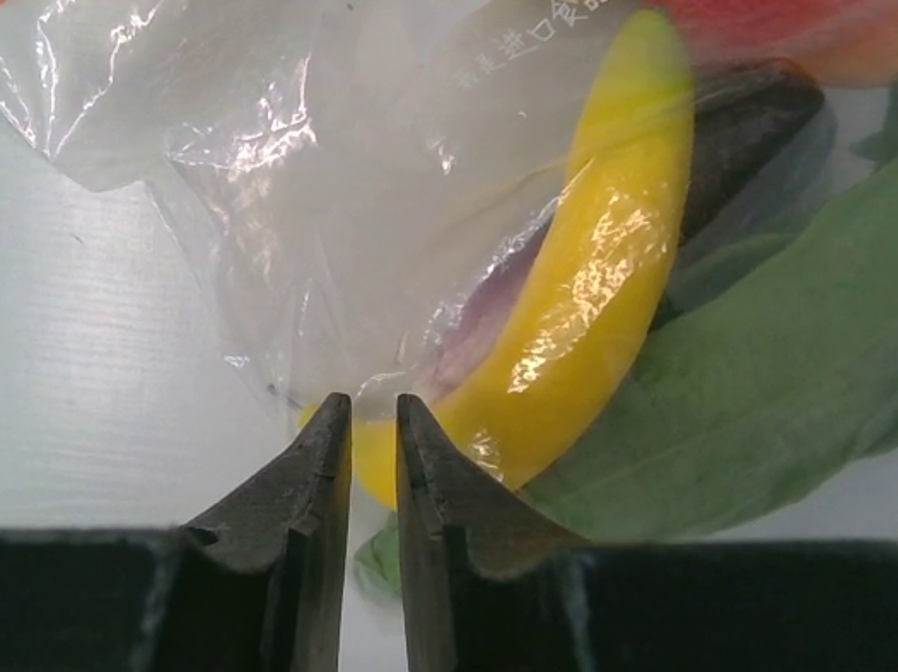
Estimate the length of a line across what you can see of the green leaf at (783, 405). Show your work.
True size ~ 5.6 cm
Opposite edges: (708, 302), (833, 473)
Size in the image = sqrt((833 - 708)**2 + (473 - 302)**2) = 212 px
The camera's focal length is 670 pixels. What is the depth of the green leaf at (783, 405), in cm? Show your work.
Distance from the camera = focal length * true size / size in the image = 670 * 5.6 / 212 = 17.7 cm
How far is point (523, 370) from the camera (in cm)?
17.0
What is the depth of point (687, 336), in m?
0.170
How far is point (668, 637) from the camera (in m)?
0.031
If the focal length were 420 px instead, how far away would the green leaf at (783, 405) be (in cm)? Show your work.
Distance from the camera = focal length * true size / size in the image = 420 * 5.6 / 212 = 11.1 cm
